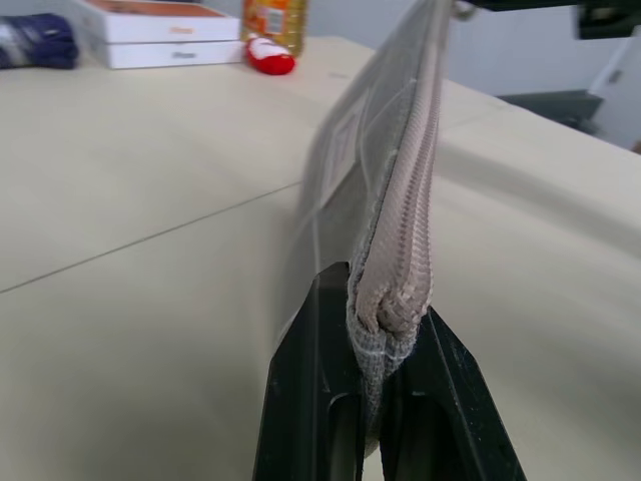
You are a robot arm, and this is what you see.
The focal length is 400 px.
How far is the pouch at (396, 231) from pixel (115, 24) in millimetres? 517 mm
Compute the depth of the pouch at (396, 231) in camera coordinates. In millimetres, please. 68 mm
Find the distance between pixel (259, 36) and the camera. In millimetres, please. 594 mm
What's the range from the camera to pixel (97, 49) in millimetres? 471 mm
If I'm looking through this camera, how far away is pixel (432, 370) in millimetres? 60 mm
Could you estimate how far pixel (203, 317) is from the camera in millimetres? 203 mm
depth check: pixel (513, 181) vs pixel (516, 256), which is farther pixel (513, 181)
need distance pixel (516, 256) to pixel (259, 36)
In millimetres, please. 499 mm
